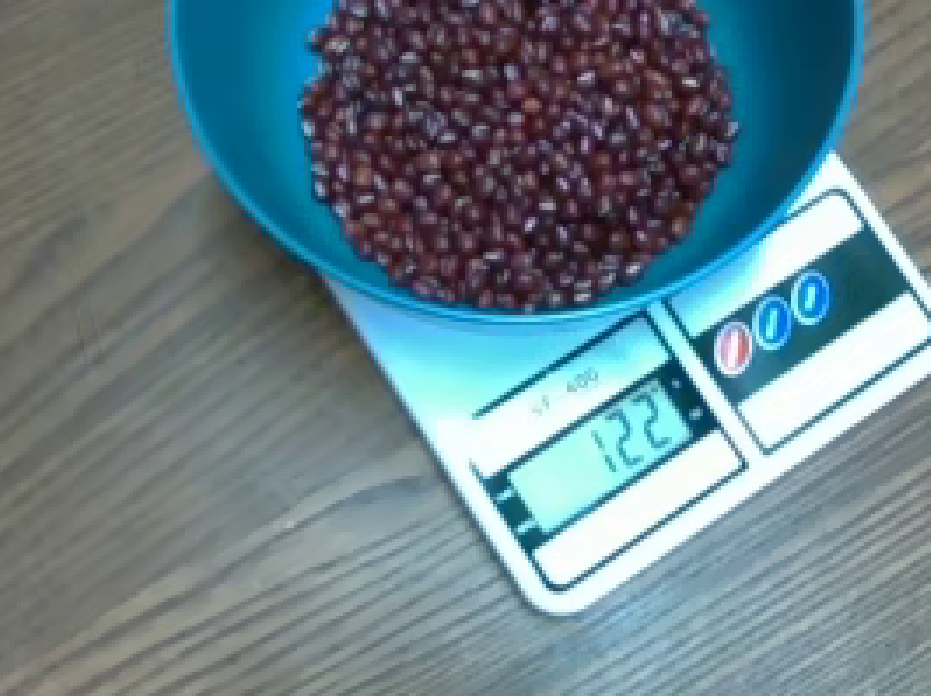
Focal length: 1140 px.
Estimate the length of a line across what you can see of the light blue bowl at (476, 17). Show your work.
Actual size ≈ 16.8 cm
Edge pixels: (169, 17), (862, 17)
Apparent size = 862 − 169 = 693 px
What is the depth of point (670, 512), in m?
0.33
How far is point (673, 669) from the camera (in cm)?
32.8
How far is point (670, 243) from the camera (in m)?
0.32
